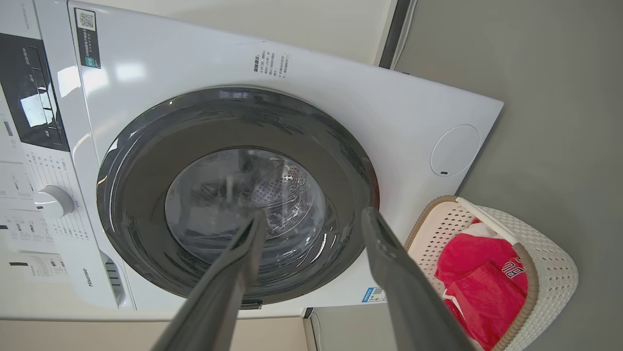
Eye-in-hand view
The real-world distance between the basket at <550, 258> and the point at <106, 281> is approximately 87.0 cm.
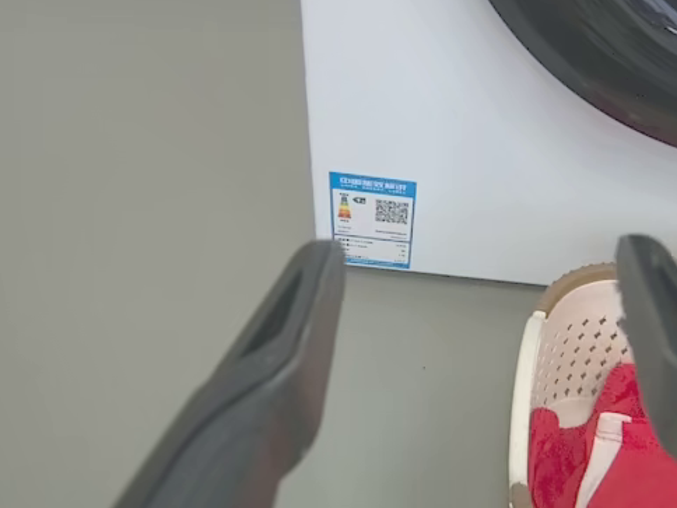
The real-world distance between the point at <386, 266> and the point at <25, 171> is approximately 42.9 cm.
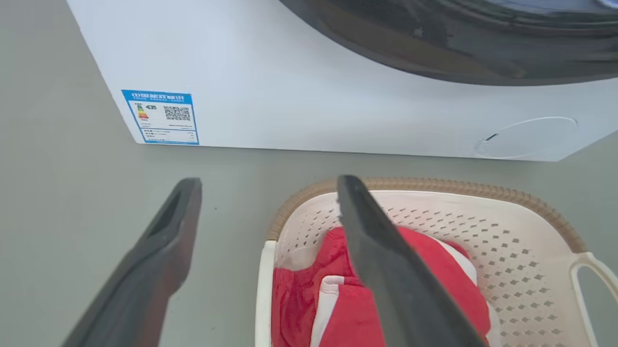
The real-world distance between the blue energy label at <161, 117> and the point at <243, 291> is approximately 24.7 cm.
